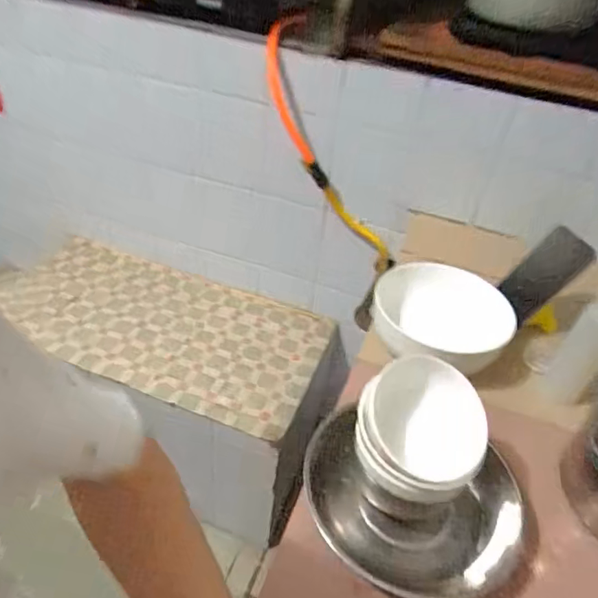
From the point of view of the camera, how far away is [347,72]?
37.15 inches

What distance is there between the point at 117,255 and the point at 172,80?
0.511m

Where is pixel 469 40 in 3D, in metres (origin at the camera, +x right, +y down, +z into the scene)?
(0.272, -0.413, 0.821)

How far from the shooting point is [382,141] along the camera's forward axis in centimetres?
109.4

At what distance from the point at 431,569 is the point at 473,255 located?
2.268 feet

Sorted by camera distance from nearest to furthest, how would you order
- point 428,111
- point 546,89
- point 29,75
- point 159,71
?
point 546,89 → point 428,111 → point 159,71 → point 29,75

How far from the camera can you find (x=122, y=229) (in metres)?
1.371

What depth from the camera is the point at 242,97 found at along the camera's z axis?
1026mm

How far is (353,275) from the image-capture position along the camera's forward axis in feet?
3.857

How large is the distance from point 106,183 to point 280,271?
20.15 inches

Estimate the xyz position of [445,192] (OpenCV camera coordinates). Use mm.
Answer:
(333, -241, 1167)

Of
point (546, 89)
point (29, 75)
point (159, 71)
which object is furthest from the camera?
point (29, 75)

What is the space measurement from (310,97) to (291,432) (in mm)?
688

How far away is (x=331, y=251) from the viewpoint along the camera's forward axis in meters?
1.175

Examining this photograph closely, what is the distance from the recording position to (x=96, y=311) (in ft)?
4.000

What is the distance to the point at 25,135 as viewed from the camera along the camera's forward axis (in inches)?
51.50

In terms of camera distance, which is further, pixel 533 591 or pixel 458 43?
pixel 458 43

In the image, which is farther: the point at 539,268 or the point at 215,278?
the point at 215,278

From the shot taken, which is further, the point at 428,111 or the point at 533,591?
the point at 428,111

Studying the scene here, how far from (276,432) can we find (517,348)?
0.486m

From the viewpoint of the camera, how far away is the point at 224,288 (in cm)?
133.9

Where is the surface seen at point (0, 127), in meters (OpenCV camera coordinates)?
(-0.768, -0.441, 1.301)

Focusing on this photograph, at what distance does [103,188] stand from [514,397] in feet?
3.621
